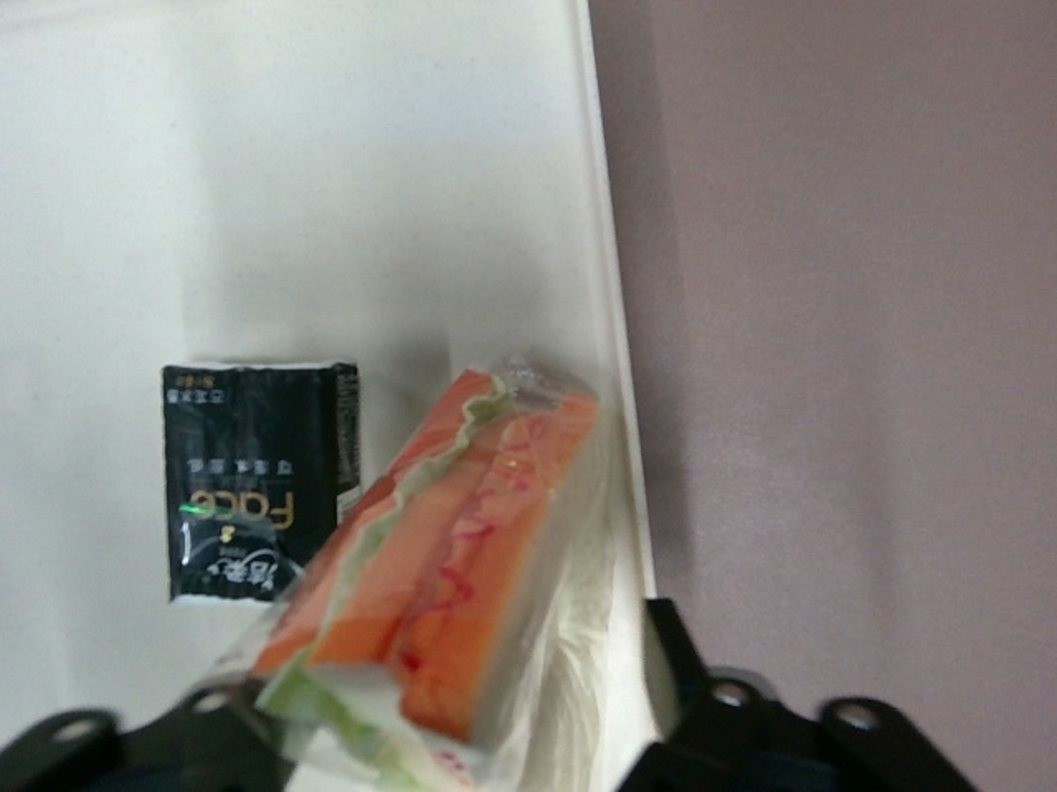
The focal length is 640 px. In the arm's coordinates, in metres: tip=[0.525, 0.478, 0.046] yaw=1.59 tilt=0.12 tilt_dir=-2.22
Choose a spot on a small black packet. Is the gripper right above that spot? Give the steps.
Small black packet: at (256, 479)
Where the gripper would land: (495, 615)
Gap right in the picture: about -0.073 m
Gap up in the picture: about 0.029 m
Picture right, in the arm's axes = (cos(yaw), sin(yaw)) = (cos(1.59), sin(1.59)) = (-0.019, 1.000)
Picture up, in the arm's axes = (-sin(yaw), cos(yaw)) = (-1.000, -0.019)
Move = gap right * picture right + gap up * picture up = -0.073 * (-0.019, 1.000) + 0.029 * (-1.000, -0.019) = (-0.028, -0.074) m
Target = tip + move = (0.525, 0.478) + (-0.028, -0.074) = (0.497, 0.404) m
Length of the move = sqrt((-0.028)^2 + (-0.074)^2) = 0.079 m
Lined up (within 0.02 m)? 0.079 >= 0.02, so no
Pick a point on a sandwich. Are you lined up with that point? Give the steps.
Sandwich: at (448, 555)
Where the gripper would land: (495, 615)
Gap right in the picture: about -0.004 m
Gap up in the picture: about 0.024 m
Picture right, in the arm's axes = (cos(yaw), sin(yaw)) = (cos(1.59), sin(1.59)) = (-0.019, 1.000)
Picture up, in the arm's axes = (-sin(yaw), cos(yaw)) = (-1.000, -0.019)
Move = gap right * picture right + gap up * picture up = -0.004 * (-0.019, 1.000) + 0.024 * (-1.000, -0.019) = (-0.024, -0.004) m
Target = tip + move = (0.525, 0.478) + (-0.024, -0.004) = (0.501, 0.474) m
Length of the move = sqrt((-0.024)^2 + (-0.004)^2) = 0.024 m
Lined up (within 0.02 m)? 0.024 >= 0.02, so no
